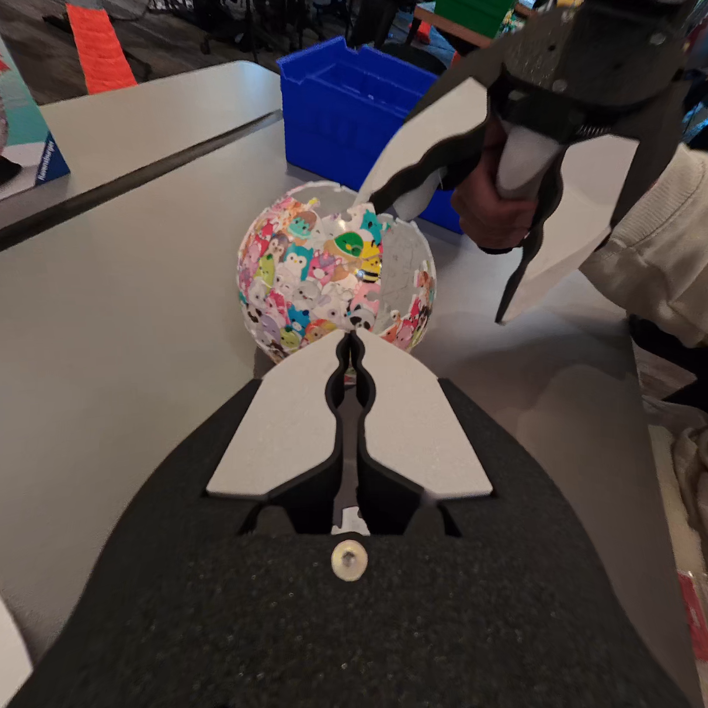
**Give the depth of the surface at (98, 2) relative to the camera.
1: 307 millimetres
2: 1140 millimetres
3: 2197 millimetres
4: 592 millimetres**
2

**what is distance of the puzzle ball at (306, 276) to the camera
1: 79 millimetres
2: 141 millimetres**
2

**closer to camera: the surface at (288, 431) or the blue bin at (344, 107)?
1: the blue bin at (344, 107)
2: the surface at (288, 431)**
2

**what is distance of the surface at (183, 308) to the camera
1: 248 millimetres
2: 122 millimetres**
1

